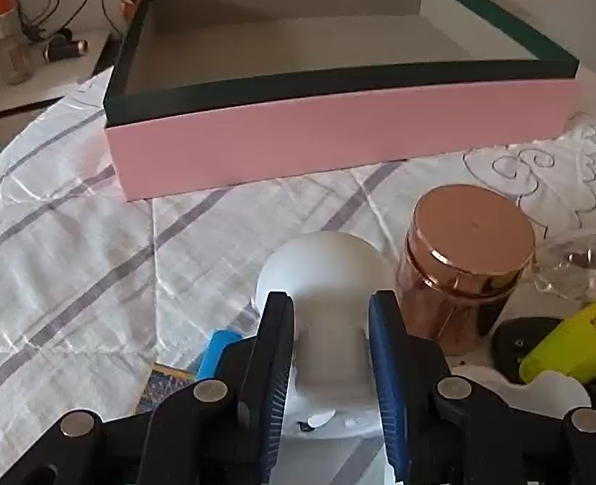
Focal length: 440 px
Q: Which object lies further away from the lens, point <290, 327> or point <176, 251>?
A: Point <176, 251>
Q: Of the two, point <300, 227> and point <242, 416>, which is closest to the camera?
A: Point <242, 416>
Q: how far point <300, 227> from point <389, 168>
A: 6.7 cm
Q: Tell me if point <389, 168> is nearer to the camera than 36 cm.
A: Yes
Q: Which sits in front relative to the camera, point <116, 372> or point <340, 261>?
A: Point <340, 261>
